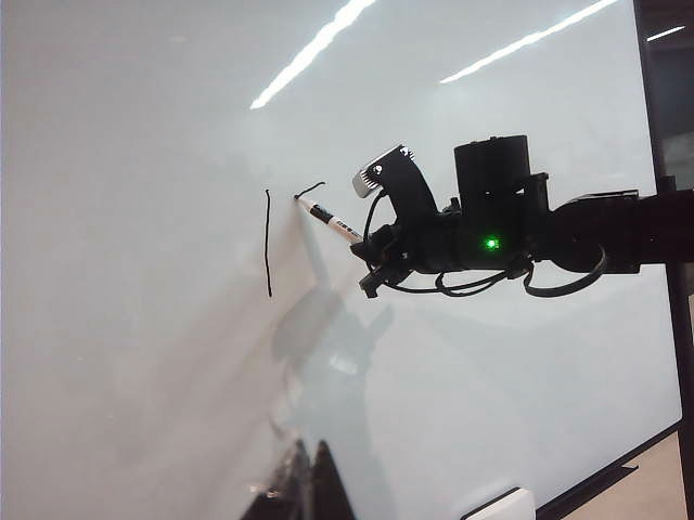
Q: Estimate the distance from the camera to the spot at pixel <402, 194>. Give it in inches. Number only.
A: 18.0
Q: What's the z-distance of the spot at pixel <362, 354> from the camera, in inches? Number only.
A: 25.5
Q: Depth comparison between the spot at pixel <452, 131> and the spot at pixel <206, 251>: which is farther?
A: spot at pixel <452, 131>
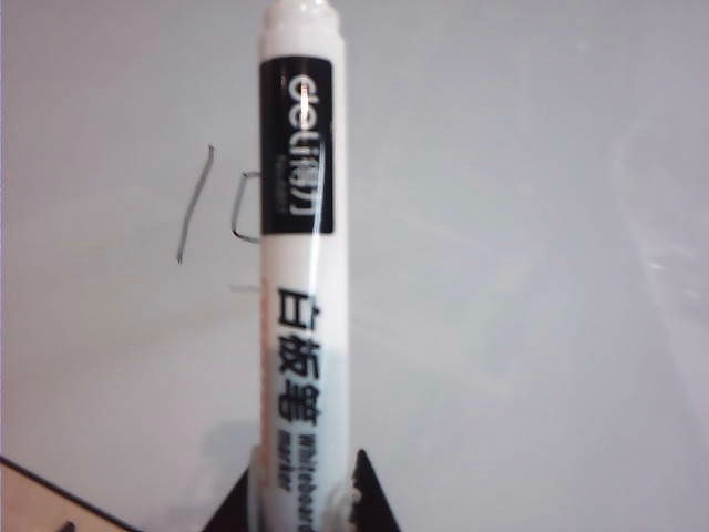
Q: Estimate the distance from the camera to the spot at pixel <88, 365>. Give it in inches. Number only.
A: 23.7
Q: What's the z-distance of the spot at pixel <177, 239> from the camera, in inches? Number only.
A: 19.0
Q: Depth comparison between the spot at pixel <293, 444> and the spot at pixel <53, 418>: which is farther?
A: spot at pixel <53, 418>
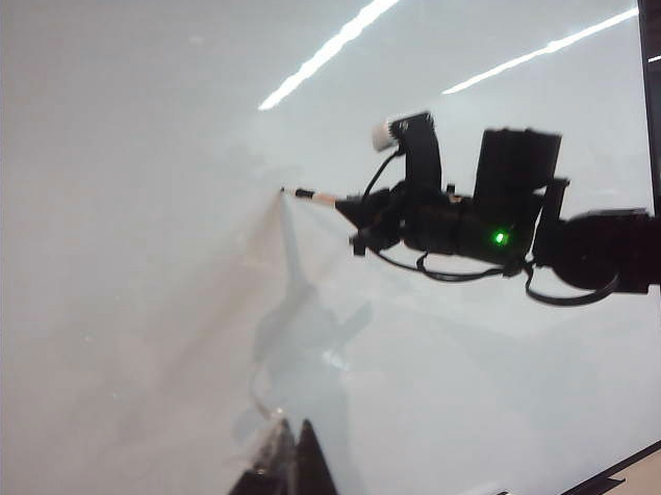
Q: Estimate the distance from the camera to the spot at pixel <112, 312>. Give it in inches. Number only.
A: 20.5
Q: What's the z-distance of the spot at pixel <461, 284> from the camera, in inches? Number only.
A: 27.7
